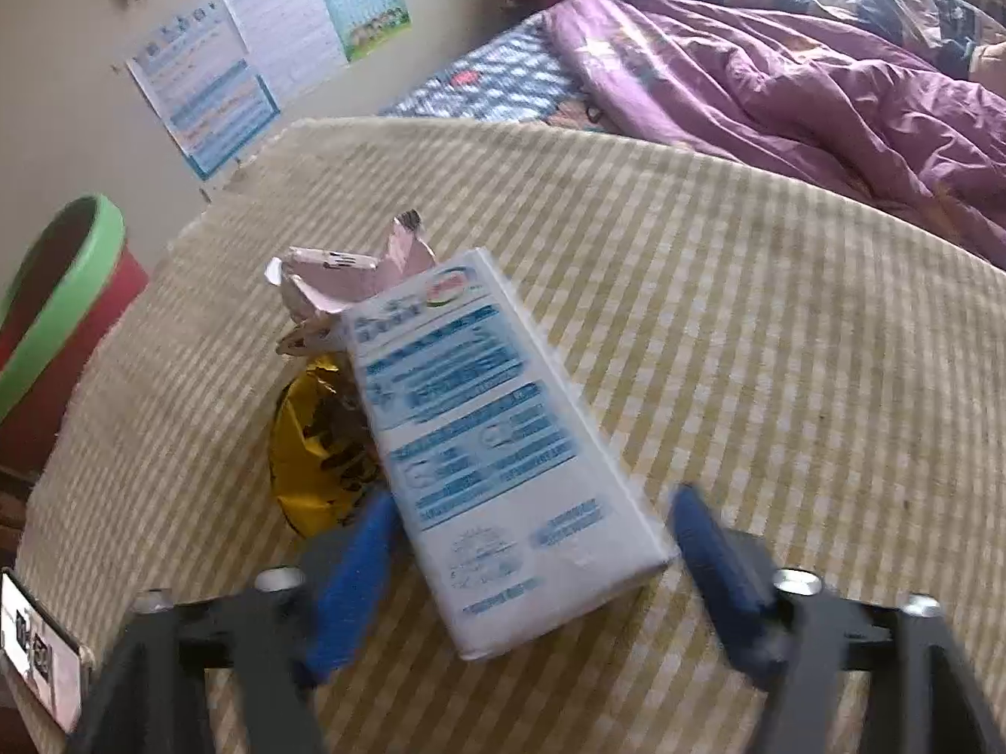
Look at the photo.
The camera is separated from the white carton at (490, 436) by 0.106 m.
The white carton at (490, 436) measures 0.050 m across.
